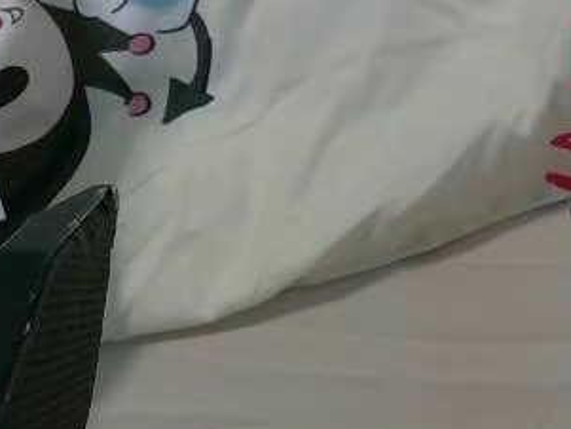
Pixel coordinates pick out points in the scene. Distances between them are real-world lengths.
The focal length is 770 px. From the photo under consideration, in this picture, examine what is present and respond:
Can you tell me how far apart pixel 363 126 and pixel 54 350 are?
203mm

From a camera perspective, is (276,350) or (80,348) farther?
(276,350)

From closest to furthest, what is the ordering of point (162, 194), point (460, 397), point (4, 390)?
point (4, 390) < point (460, 397) < point (162, 194)

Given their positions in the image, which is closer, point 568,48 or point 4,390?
point 4,390

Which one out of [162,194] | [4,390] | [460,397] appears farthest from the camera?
[162,194]

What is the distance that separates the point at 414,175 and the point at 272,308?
0.217 feet

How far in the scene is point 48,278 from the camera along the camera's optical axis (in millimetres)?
83

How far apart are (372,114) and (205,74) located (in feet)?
0.23

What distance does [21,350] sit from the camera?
7.5 centimetres

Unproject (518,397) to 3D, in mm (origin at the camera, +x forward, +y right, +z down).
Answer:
(245, 71, 55)

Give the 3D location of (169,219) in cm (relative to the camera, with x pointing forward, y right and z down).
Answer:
(28.1, -4.1, 0.1)

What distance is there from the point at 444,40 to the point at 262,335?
0.12 meters

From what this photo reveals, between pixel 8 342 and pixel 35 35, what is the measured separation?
26.5 cm

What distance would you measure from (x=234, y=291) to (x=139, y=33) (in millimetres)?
114

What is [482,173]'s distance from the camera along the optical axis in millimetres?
262

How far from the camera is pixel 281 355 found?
0.871 feet

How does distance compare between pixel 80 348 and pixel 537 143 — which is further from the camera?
pixel 537 143

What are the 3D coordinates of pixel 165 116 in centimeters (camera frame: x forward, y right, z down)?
(30.0, -4.6, -3.8)

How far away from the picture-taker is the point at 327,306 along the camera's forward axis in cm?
27.0

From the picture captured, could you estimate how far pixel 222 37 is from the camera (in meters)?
0.30

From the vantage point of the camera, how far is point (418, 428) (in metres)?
0.25

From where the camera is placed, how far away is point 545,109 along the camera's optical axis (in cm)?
25.7

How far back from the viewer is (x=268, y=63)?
29.2cm
